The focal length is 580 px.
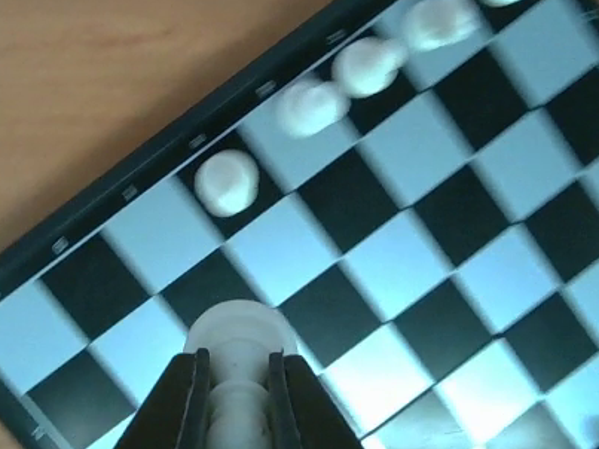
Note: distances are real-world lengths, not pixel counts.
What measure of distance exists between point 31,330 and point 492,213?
0.585ft

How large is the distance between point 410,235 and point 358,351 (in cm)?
4.8

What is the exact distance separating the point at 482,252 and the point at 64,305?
158 mm

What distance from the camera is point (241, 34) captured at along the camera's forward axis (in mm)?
219

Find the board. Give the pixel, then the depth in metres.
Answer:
(436,207), 0.226 metres

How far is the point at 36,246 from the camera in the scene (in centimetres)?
20.3

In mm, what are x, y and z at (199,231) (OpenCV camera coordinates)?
(-37, 2, 212)

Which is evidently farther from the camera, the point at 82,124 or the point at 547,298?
the point at 547,298

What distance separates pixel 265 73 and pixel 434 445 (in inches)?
6.25

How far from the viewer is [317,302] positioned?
224mm

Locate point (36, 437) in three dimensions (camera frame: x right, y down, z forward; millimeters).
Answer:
(-99, 80, 215)

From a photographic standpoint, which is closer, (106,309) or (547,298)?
(106,309)

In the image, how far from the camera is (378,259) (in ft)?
0.738

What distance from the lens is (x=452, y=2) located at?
19.3 centimetres

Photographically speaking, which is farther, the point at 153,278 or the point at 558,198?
the point at 558,198

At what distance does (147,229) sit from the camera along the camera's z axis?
0.209 meters

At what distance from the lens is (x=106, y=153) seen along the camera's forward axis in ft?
0.715

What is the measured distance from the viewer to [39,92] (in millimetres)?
210
